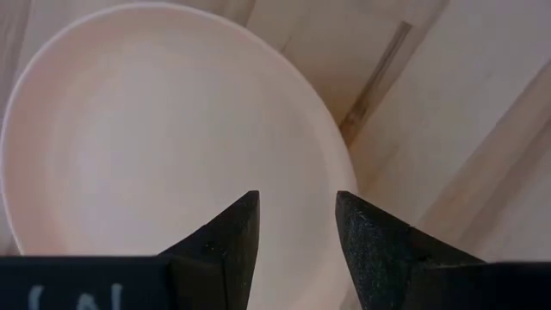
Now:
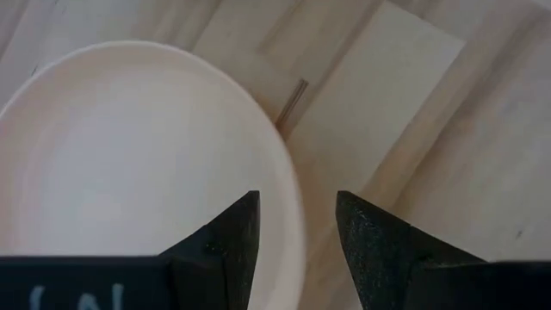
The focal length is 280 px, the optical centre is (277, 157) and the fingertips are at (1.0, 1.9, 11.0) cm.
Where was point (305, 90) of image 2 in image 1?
[408, 36]
